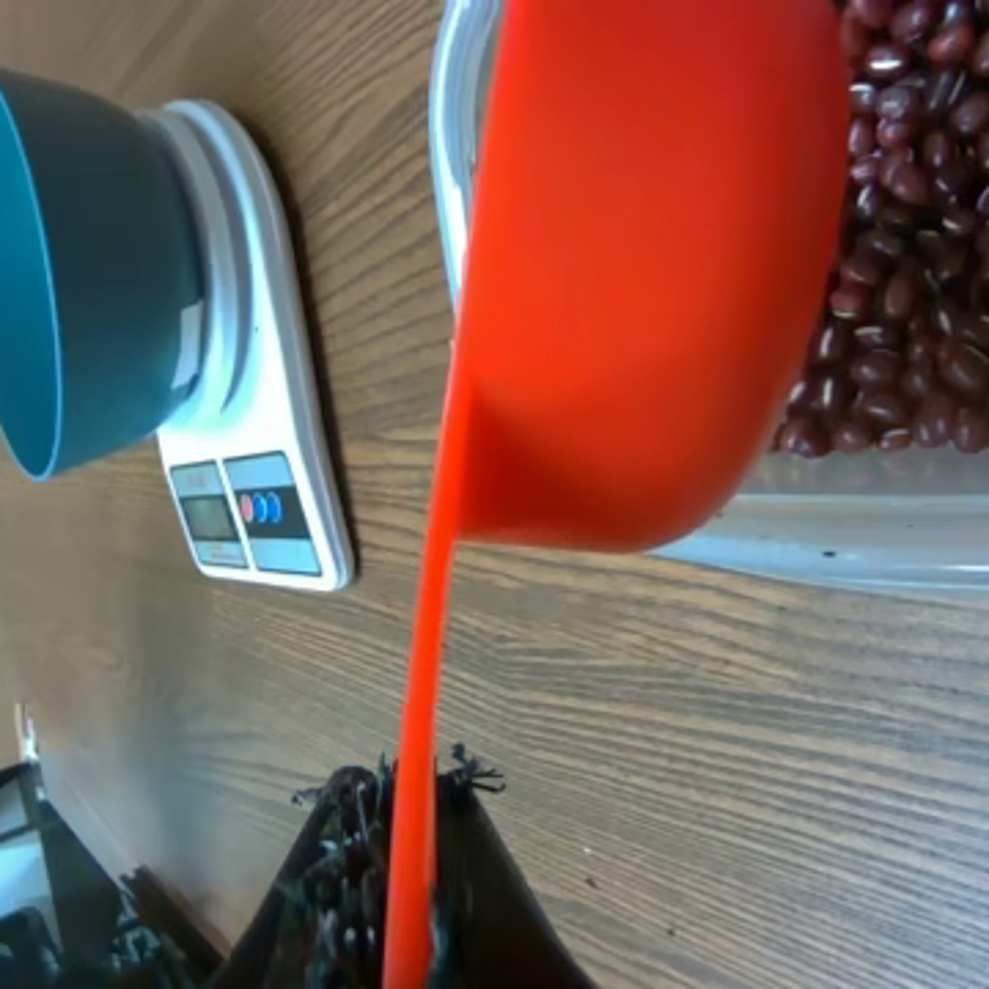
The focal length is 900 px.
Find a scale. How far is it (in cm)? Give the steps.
Pixel: (270, 413)
Opposite edges: (177, 103), (273, 585)
Size in pixels = sqrt((273 - 177)^2 + (585 - 103)^2) = 491 px
Real size: about 21.1 cm
Depth = focal length * real size / size in pixels = 900 * 21.1 / 491 = 38.7 cm
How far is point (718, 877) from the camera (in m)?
0.24
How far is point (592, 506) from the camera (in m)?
0.10
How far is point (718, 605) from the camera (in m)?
0.23
